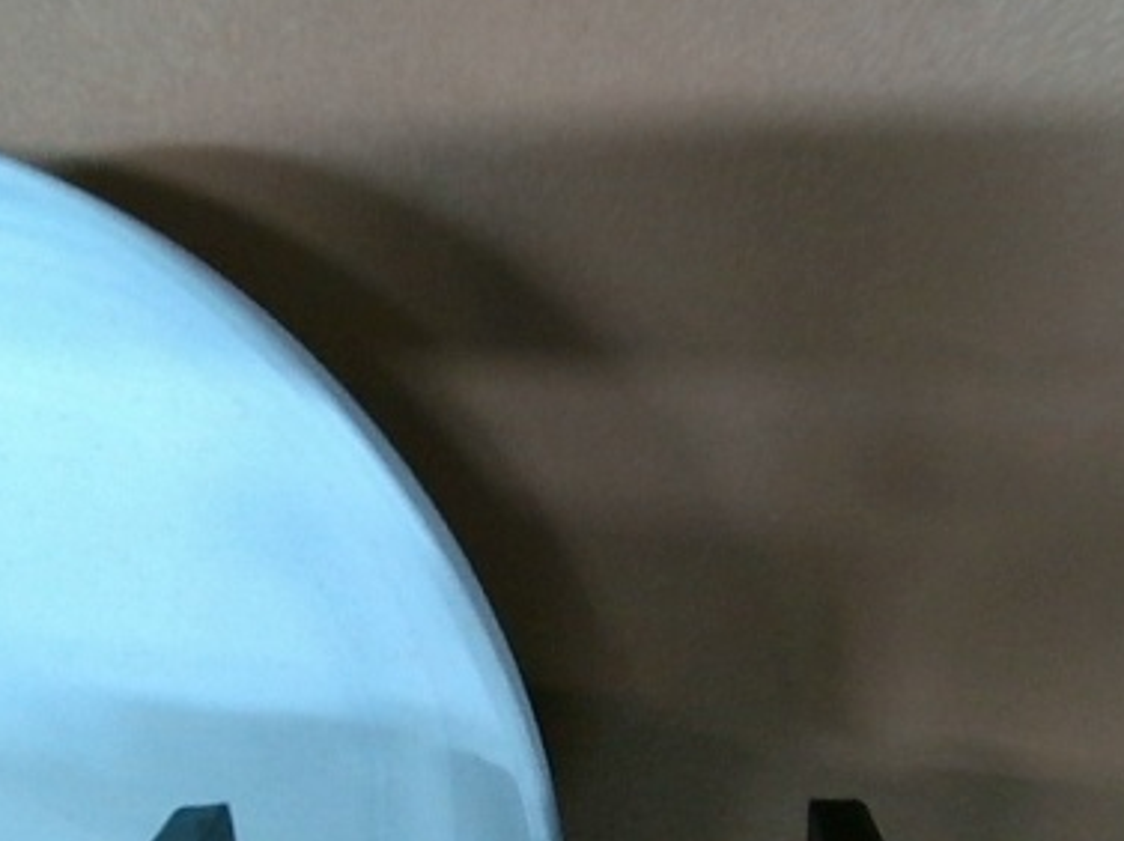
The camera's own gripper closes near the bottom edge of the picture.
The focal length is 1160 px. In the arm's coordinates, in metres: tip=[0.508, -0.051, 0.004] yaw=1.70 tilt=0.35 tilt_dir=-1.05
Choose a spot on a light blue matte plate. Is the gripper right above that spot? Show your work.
Light blue matte plate: at (31, 556)
Going straight down, the gripper lands at: (527, 831)
Gap right in the image ≈ -0.089 m
Gap up in the image ≈ 0.031 m
Image right, in the arm's axes = (cos(yaw), sin(yaw)) = (cos(1.70), sin(1.70)) = (-0.129, 0.992)
Image up, in the arm's axes = (-sin(yaw), cos(yaw)) = (-0.992, -0.129)
Move = gap right × image right + gap up × image up = -0.089 × (-0.129, 0.992) + 0.031 × (-0.992, -0.129) = (-0.019, -0.092) m
Target = tip + move = (0.508, -0.051) + (-0.019, -0.092) = (0.489, -0.143) m
Length of the move = √((-0.019)² + (-0.092)²) = 0.094 m
Lined up (within 0.02 m)? 0.094 ≥ 0.02, so no
